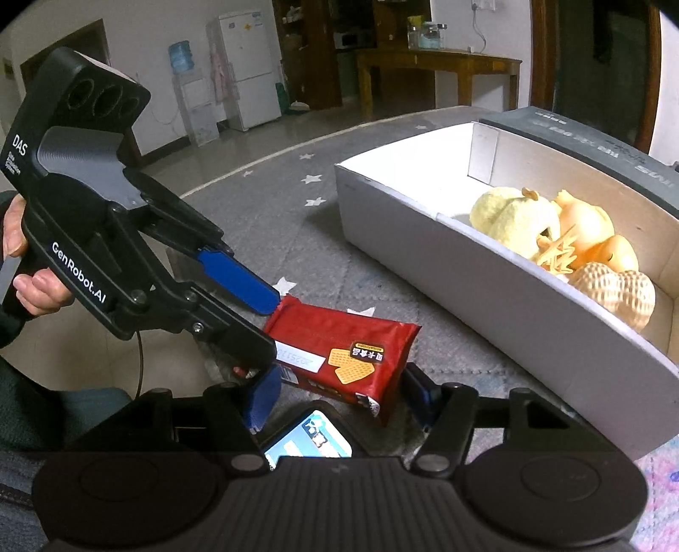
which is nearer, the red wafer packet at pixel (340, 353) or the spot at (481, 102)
It looks like the red wafer packet at pixel (340, 353) is nearer.

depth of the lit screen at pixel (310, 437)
It's 13.4cm away.

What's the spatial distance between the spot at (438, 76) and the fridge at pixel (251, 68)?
Somewhere around 200.2cm.

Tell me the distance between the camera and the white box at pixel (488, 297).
Depth: 15.3cm.

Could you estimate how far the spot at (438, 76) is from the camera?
Roughly 193.9cm.

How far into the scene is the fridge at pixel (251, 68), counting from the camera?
The camera is 266.3cm from the fridge at pixel (251, 68).

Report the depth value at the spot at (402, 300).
20.6cm from the camera.

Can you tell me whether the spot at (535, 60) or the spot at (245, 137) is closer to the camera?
The spot at (535, 60), by the look of it.

